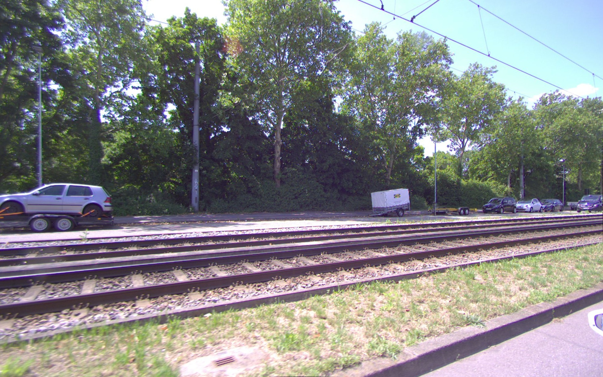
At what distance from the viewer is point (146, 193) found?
67.0 ft

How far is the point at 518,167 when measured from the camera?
49131 mm

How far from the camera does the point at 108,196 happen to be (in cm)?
1354

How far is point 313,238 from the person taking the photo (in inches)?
366

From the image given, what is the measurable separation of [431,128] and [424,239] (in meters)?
32.3

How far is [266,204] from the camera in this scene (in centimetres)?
2331

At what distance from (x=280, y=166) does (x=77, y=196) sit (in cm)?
1607

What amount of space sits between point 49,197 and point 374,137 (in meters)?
21.3

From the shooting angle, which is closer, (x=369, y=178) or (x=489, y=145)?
(x=369, y=178)

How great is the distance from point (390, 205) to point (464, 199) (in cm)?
1852

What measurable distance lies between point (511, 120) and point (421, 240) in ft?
132

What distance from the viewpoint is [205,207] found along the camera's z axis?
21702mm

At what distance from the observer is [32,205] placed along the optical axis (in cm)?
1197

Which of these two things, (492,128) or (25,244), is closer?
(25,244)

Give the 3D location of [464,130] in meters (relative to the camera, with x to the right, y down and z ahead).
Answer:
(17.57, -6.29, 33.79)

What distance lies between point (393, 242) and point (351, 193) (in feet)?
81.1

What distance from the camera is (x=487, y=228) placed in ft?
41.0

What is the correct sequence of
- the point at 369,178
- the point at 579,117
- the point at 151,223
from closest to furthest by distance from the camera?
the point at 151,223, the point at 369,178, the point at 579,117

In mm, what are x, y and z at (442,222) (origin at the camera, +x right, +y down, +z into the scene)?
(6658, 1493, 14905)

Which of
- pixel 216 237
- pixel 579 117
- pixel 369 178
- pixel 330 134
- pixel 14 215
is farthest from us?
pixel 579 117

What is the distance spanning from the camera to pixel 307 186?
2509 cm

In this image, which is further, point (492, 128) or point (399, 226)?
point (492, 128)

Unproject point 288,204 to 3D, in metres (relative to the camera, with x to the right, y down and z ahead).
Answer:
(-1.17, 1.06, 24.11)
